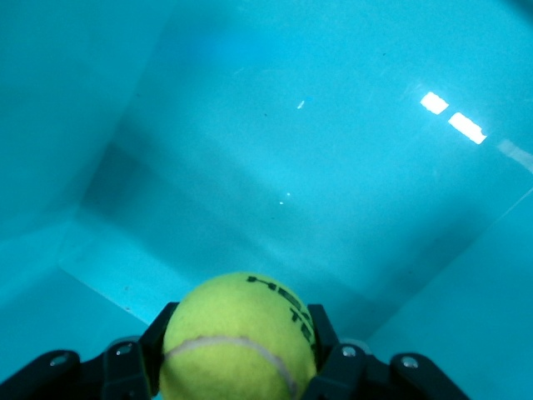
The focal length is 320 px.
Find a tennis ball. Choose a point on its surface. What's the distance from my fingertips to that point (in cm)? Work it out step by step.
Where the fingertips would meet: pixel (247, 318), depth ≈ 16.4 cm
Tennis ball: pixel (239, 339), depth ≈ 11.2 cm
Ahead = object depth − fingertip depth = 11.2 − 16.4 = -5.2 cm
Right of the fingertips ≈ 0.1 cm
Down from the fingertips ≈ -1.2 cm
Distance = √(ahead² + right² + down²) = √((-5.2)² + 0.1² + (-1.2)²) = 5.3 cm
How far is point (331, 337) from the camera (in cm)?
12.4
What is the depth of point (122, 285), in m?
0.24
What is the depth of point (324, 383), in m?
0.09
